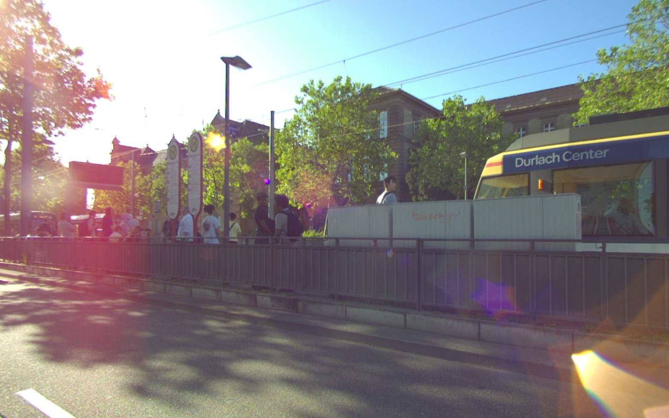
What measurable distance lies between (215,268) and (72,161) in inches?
373

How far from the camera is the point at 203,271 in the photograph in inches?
338

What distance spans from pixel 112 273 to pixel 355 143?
2446cm

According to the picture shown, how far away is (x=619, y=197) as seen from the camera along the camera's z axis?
7180 mm

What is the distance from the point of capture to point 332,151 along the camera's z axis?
118 ft

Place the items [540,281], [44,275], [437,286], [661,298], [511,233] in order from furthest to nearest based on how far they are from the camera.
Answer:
1. [44,275]
2. [437,286]
3. [511,233]
4. [540,281]
5. [661,298]

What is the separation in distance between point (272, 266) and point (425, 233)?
2.88 meters

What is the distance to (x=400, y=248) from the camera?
574 centimetres

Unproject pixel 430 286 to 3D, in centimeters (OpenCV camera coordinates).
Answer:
(125, 97, 543)

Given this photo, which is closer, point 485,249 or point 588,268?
point 588,268

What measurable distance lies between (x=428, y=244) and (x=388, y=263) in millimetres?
623

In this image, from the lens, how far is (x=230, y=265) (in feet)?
26.4

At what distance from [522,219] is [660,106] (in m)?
4.59

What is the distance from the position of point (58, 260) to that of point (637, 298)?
14954mm

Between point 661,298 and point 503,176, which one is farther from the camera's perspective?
point 503,176

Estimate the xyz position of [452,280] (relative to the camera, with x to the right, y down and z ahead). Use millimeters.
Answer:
(1481, 866, 5231)

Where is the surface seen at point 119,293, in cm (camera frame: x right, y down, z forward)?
(-477, 183, 955)

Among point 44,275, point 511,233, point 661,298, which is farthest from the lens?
point 44,275

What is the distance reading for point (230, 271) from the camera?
26.3 ft

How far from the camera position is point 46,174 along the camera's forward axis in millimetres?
49575

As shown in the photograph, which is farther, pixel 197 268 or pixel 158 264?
pixel 158 264

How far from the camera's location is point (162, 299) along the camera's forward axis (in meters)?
8.63

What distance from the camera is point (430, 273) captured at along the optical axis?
5.44m
